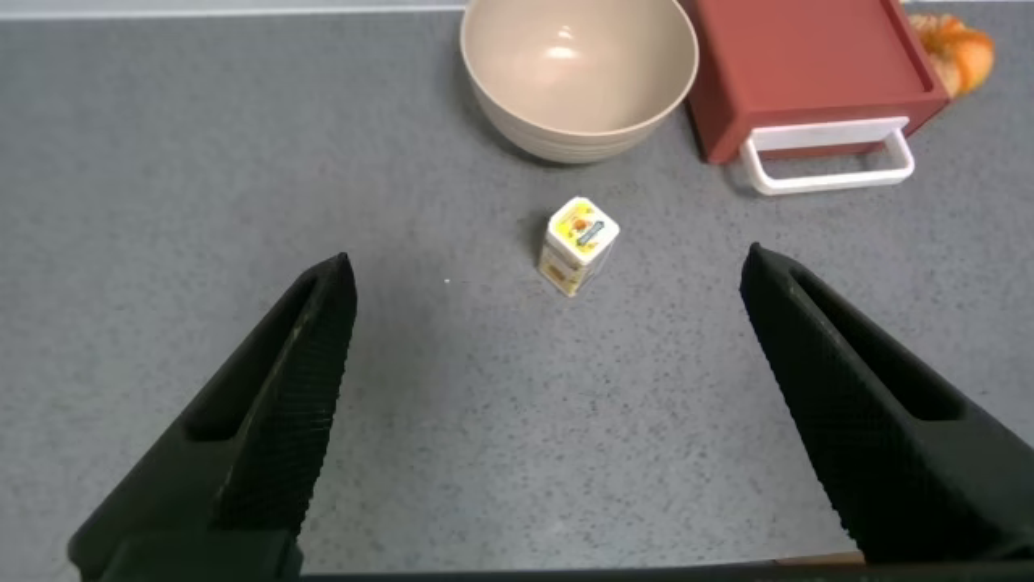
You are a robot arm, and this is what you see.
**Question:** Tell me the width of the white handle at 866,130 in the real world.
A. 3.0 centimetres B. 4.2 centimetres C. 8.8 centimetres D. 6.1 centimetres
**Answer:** D

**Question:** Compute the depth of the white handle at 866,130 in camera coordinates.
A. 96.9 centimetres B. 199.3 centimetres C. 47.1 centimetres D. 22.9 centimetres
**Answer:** C

